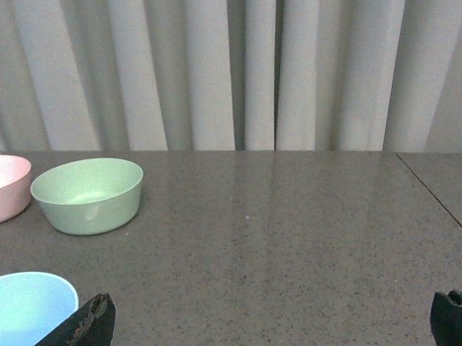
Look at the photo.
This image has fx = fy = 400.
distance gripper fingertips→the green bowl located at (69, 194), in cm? Approximately 43 centimeters.
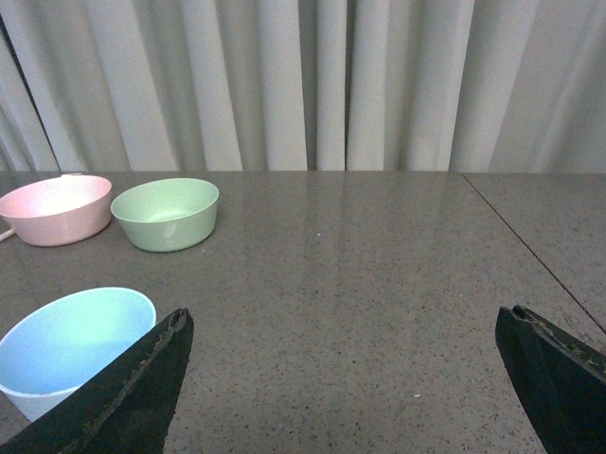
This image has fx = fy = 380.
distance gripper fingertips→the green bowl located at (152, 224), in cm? Approximately 32 centimeters.
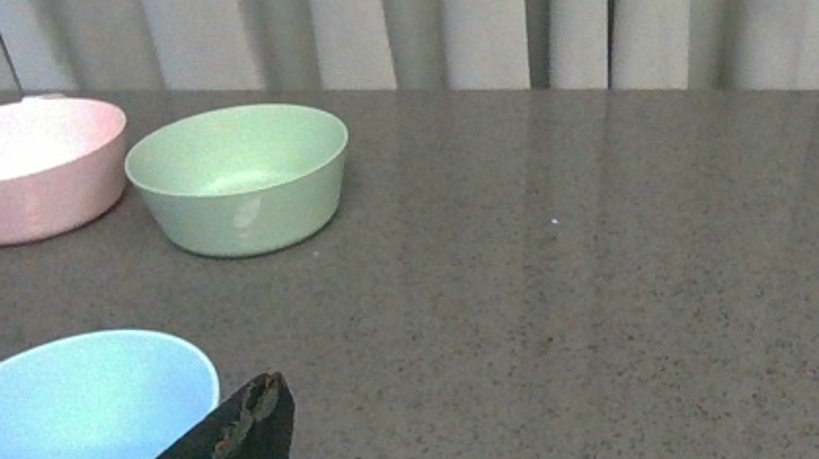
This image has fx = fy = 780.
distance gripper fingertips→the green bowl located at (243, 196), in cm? Approximately 32 centimeters.
